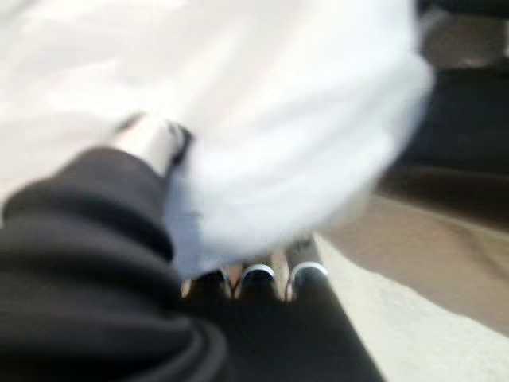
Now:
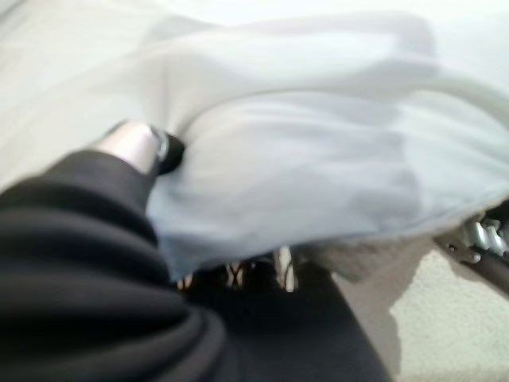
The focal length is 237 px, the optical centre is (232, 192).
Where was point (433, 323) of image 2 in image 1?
[426, 354]
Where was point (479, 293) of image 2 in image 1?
[480, 331]
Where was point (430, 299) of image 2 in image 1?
[427, 329]
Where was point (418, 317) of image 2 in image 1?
[411, 346]
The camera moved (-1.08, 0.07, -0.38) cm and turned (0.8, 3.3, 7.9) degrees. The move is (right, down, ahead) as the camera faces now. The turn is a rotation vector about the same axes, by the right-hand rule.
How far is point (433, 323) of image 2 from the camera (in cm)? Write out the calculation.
Same point in image 1: (426, 354)
Lens distortion: small
Without the rotation = (426, 354) rotated by (-0.8, -3.3, -7.9) degrees = (425, 325)
Shift in x = 425 − 433 = -8 px, too small to triangulate
Depth ≈ 25.9 cm
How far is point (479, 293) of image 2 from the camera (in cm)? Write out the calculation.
Same point in image 1: (480, 331)
Lens distortion: too large to triangulate
Depth ≈ 26.1 cm
